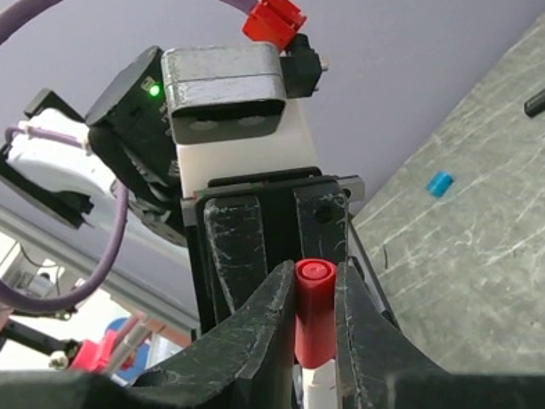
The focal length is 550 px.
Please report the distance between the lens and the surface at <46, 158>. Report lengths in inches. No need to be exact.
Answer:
The surface at <46, 158> sits about 19 in away.
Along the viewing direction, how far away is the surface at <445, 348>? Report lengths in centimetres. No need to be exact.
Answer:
That's 51 cm.
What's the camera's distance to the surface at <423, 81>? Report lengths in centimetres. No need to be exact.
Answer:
Depth: 79 cm.
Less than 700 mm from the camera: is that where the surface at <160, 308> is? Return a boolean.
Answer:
false
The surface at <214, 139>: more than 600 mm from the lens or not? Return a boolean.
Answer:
false
